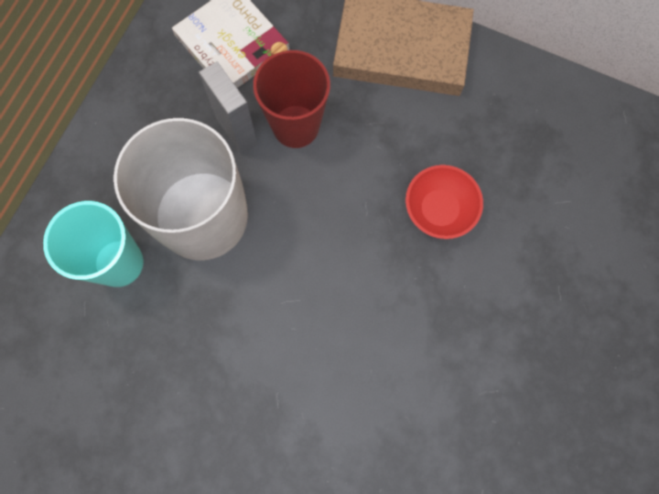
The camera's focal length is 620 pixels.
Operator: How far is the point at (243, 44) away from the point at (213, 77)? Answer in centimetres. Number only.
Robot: 13
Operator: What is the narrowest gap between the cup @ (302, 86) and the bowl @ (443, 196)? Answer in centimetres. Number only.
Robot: 12
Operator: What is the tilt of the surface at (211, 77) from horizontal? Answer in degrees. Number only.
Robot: 0
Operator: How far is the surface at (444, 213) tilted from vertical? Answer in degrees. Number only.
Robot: 90
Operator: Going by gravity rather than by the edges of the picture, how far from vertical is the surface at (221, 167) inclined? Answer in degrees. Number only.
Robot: 3
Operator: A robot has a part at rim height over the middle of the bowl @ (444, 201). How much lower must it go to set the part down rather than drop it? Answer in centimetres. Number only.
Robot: 2
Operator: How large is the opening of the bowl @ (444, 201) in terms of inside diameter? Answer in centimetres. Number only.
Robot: 8
